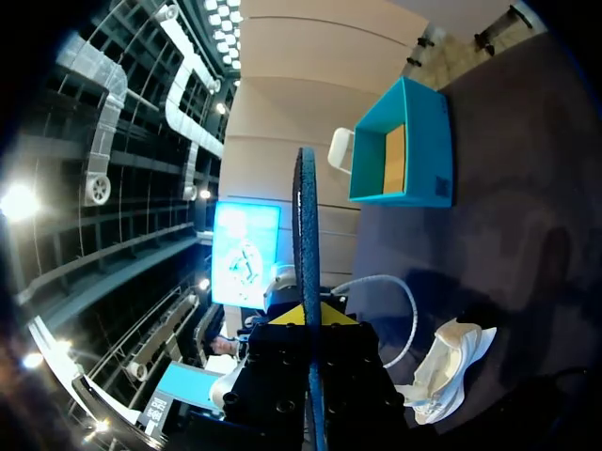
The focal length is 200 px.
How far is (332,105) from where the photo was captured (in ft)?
6.099

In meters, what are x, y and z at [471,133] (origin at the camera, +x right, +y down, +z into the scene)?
(0.342, -0.212, 0.289)

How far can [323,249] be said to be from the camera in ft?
7.265

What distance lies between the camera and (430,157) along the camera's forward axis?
348 millimetres

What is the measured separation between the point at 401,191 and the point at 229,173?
1789mm

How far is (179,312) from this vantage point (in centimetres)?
460.1

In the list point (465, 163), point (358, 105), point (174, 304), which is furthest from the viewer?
point (174, 304)

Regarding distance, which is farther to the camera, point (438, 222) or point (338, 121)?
point (338, 121)

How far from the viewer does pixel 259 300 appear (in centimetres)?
185.3

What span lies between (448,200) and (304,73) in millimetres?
2162

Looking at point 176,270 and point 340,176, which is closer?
point 340,176

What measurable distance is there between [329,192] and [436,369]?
193.0 centimetres

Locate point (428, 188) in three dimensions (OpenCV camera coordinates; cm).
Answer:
(23.5, -8.9, 35.5)

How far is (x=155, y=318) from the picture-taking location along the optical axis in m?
3.700

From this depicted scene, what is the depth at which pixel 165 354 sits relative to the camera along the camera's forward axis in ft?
11.426

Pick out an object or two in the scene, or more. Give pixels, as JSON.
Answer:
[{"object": "insole", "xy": [306, 236]}]

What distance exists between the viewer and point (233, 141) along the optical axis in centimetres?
179.8

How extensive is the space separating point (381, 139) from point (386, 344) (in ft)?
2.497
